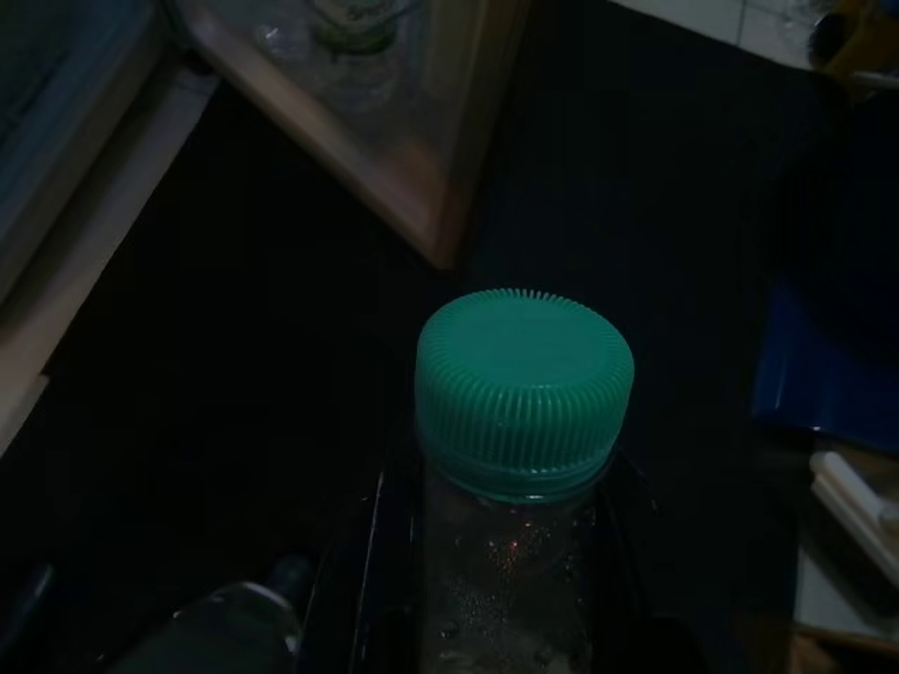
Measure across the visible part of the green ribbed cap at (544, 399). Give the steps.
Physical size ≈ 2.6 cm
Edge pixels: (415, 380), (624, 412)
Size in pixels = √((624 − 415)² + (412 − 380)²) = 211 px
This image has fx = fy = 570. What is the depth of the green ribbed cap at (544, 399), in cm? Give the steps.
Distance = focal length × physical size ÷ size in pixels = 570 × 2.6 ÷ 211 = 7.0 cm
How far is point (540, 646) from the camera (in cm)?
8.0
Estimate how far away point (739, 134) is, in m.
0.92
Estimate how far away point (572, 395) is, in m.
0.07
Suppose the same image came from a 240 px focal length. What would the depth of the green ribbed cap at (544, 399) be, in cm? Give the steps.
Distance = focal length × physical size ÷ size in pixels = 240 × 2.6 ÷ 211 = 3.0 cm
